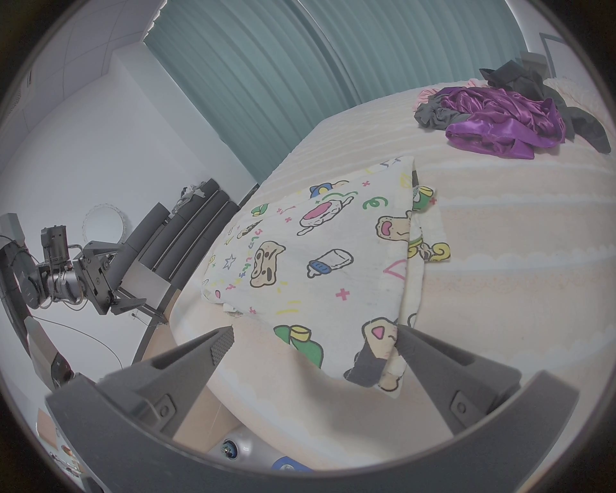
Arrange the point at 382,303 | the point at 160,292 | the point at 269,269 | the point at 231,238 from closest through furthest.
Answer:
1. the point at 382,303
2. the point at 269,269
3. the point at 231,238
4. the point at 160,292

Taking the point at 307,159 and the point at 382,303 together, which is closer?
the point at 382,303

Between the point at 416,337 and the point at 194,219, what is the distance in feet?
6.33

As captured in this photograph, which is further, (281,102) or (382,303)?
(281,102)

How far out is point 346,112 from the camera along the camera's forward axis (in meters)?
0.87

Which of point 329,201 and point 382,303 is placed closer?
point 382,303

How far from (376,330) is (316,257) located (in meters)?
0.07

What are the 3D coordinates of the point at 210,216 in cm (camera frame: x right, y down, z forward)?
(-106.7, -33.9, 166.3)

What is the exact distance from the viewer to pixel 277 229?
0.18 meters

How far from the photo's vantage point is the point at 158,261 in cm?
122.9

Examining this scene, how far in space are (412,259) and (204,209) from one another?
6.419ft

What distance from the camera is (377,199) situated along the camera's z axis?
0.14 metres

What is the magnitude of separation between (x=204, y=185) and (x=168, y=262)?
36.14 inches

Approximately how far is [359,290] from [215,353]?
91 millimetres

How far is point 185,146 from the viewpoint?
1.40 metres

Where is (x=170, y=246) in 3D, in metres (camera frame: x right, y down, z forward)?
(-1.326, -0.011, 1.328)

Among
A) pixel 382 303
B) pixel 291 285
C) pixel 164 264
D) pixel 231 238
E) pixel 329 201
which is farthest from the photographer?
pixel 164 264

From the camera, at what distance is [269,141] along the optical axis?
1.68 metres

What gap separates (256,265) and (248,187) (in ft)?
7.33

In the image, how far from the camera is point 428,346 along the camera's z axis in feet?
0.18

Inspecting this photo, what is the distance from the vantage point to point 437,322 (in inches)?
3.50

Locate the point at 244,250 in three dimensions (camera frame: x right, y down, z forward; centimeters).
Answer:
(-7.4, 0.4, 18.8)

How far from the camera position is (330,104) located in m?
1.20
